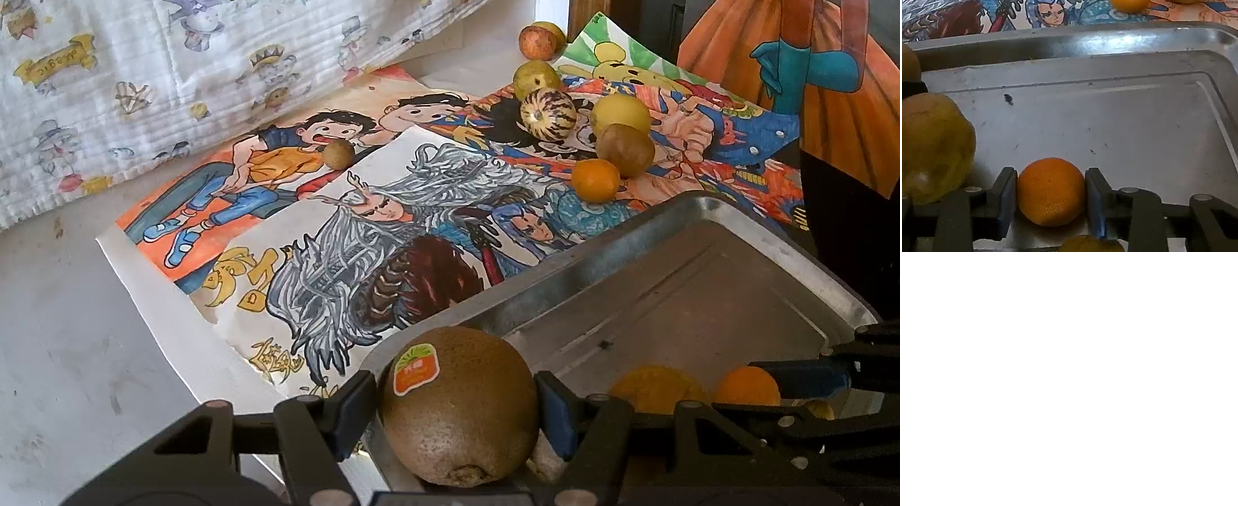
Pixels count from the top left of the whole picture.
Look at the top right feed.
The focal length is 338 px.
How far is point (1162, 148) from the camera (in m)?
0.184
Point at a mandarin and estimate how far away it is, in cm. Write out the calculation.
Location: (1050, 193)
Endpoints: (1051, 157), (1051, 227)
Apparent size = 227 - 157 = 70 px
Real size ≈ 2.9 cm
Depth = focal length × real size / apparent size = 338 × 2.9 / 70 = 14.0 cm
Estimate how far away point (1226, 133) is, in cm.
18.5
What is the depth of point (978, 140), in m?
0.196
